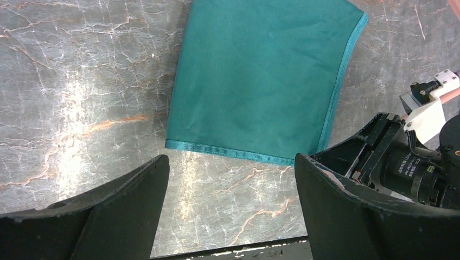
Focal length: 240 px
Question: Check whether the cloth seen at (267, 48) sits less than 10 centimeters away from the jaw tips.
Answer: no

